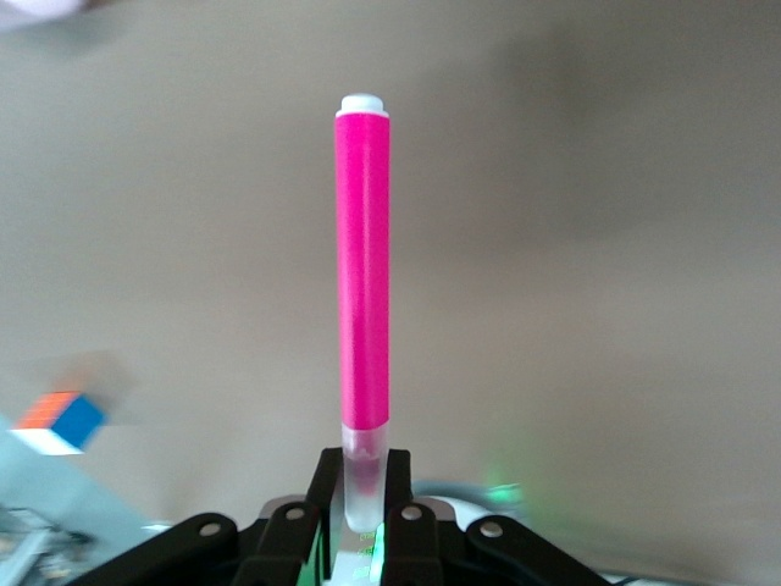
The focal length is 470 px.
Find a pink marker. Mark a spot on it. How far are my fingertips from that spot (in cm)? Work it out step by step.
Where the fingertips would meet: pixel (364, 477), depth ≈ 16.4 cm
Pink marker: pixel (361, 127), depth ≈ 11.9 cm
Forward = object depth - fingertip depth = 11.9 - 16.4 = -4.5 cm
Right of the fingertips ≈ 0.2 cm
Down from the fingertips ≈ -10.5 cm
Straight-line distance = √(forward² + right² + down²) = √((-4.5)² + 0.2² + (-10.5)²) = 11.4 cm
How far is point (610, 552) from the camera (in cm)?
63.2
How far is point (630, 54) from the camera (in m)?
0.244
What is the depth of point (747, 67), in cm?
23.8
